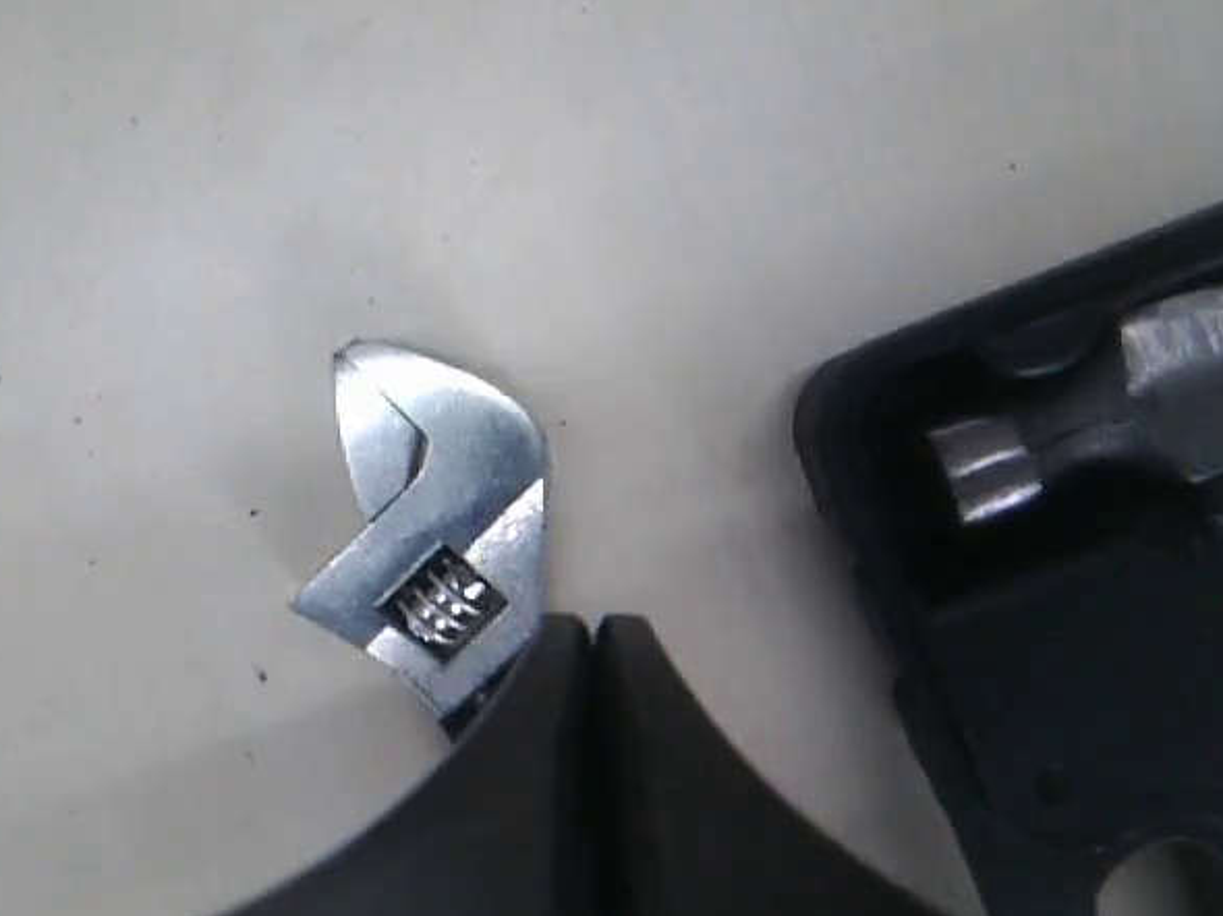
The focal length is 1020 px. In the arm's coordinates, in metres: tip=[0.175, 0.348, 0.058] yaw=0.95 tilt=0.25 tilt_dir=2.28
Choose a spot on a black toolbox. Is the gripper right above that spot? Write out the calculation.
Black toolbox: pixel (1064, 666)
Going straight down, the gripper lands at: (546, 587)
Gap right in the image ~ 0.077 m
Gap up in the image ~ -0.004 m
Image right, in the arm's axes = (cos(yaw), sin(yaw)) = (cos(0.95), sin(0.95)) = (0.582, 0.813)
Image up, in the arm's axes = (-sin(yaw), cos(yaw)) = (-0.813, 0.582)
Move = gap right * image right + gap up * image up = 0.077 * (0.582, 0.813) + (-0.004) * (-0.813, 0.582) = (0.048, 0.060) m
Target = tip + move = (0.175, 0.348) + (0.048, 0.060) = (0.223, 0.408) m
Length of the move = sqrt(0.048**2 + 0.060**2) = 0.077 m
Lined up (within 0.02 m)? 0.077 >= 0.02, so no
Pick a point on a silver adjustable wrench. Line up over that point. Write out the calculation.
Silver adjustable wrench: pixel (430, 523)
Going straight down, the gripper lands at: (546, 587)
Gap right in the image ~ -0.020 m
Gap up in the image ~ 0.011 m
Image right, in the arm's axes = (cos(yaw), sin(yaw)) = (cos(0.95), sin(0.95)) = (0.582, 0.813)
Image up, in the arm's axes = (-sin(yaw), cos(yaw)) = (-0.813, 0.582)
Move = gap right * image right + gap up * image up = -0.020 * (0.582, 0.813) + 0.011 * (-0.813, 0.582) = (-0.021, -0.010) m
Target = tip + move = (0.175, 0.348) + (-0.021, -0.010) = (0.154, 0.338) m
Length of the move = sqrt((-0.021)**2 + (-0.010)**2) = 0.023 m
Lined up before the move (within 0.02 m)? 0.023 >= 0.02, so no
